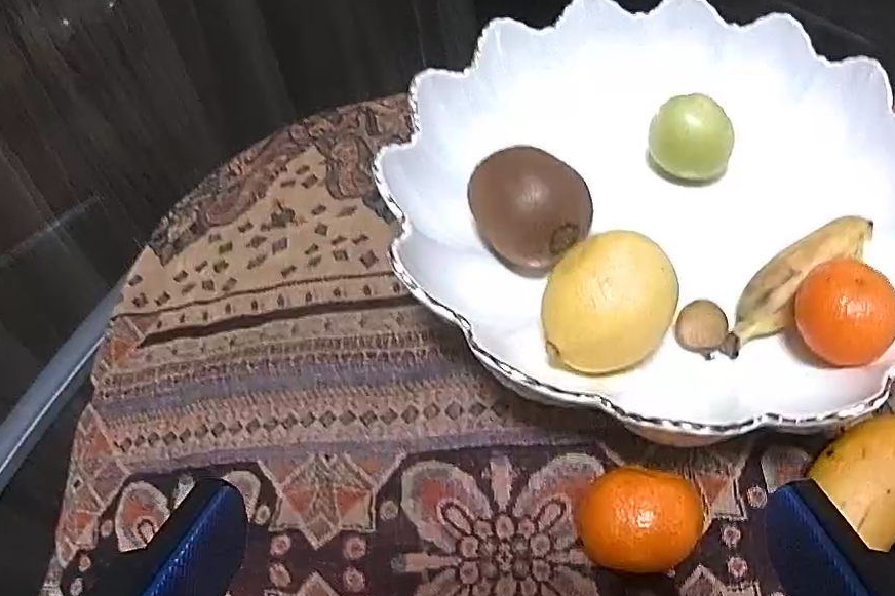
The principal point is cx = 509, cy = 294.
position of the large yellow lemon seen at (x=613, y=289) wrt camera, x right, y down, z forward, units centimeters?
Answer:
(4.1, -0.6, 24.1)
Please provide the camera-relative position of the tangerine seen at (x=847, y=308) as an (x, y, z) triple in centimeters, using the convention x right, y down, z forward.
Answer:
(13.8, 0.1, 23.0)
